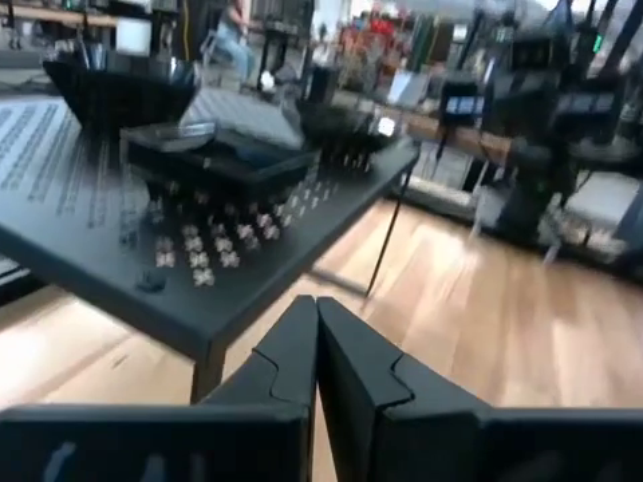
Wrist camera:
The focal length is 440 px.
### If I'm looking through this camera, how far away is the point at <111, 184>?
18.6 cm

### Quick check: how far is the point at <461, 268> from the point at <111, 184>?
46.7 cm

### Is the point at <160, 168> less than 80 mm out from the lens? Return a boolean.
false

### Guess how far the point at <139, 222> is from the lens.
16.0 cm

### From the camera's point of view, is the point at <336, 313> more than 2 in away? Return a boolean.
true

